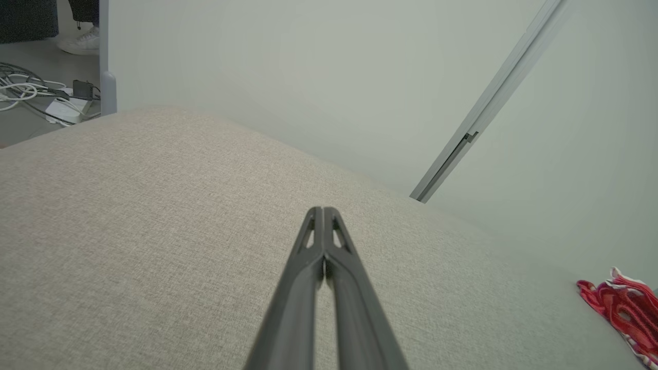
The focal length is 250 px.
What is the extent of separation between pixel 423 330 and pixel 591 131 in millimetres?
823

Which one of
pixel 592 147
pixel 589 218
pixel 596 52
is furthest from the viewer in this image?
pixel 589 218

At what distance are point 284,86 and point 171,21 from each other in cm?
31.8

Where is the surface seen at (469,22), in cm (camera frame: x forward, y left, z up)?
(57.2, -32.6, 40.6)

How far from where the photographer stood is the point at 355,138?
2.392 feet

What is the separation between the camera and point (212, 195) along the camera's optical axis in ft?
0.881

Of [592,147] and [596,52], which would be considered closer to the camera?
[596,52]

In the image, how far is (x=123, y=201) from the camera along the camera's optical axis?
22.2 centimetres

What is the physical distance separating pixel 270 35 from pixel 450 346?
0.710 m

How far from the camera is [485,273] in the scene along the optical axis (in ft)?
1.161

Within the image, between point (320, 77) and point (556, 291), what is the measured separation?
674mm

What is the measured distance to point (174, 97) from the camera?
71.0 centimetres

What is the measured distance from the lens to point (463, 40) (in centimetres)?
59.1

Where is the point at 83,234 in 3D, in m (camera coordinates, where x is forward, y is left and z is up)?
(0.185, 0.187, -0.029)

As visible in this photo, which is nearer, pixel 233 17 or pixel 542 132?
pixel 233 17

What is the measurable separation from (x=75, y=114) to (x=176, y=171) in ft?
3.277

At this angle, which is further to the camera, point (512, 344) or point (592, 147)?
point (592, 147)

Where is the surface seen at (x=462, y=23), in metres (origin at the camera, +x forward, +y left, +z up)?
(0.574, -0.311, 0.404)

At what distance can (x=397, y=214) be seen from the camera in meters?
0.397

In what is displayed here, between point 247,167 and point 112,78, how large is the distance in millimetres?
694

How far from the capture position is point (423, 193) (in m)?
0.819

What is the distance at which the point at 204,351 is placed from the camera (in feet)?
0.523

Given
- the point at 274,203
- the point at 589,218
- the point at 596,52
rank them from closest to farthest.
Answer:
the point at 274,203
the point at 596,52
the point at 589,218
